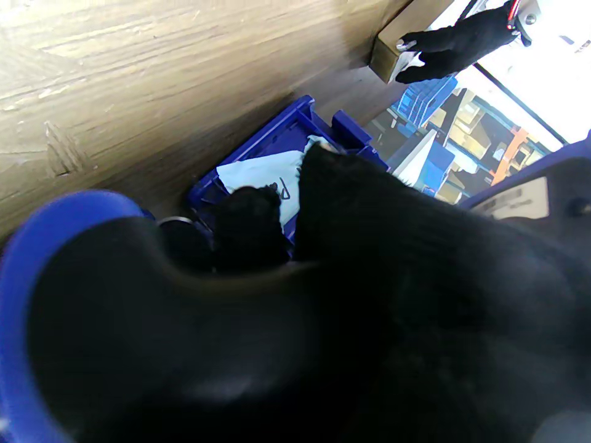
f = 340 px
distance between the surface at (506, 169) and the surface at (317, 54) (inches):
36
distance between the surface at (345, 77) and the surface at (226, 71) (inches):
11
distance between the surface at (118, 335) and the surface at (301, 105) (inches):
15
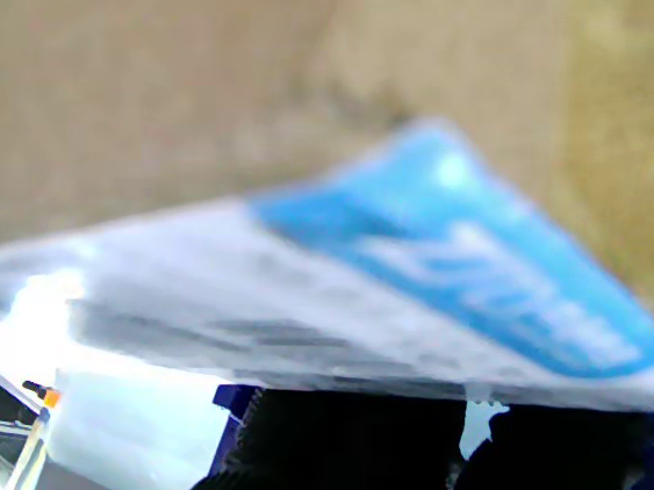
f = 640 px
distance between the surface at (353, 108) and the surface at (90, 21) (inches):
1
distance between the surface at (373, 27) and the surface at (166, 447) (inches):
36
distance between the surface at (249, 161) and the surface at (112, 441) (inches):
39
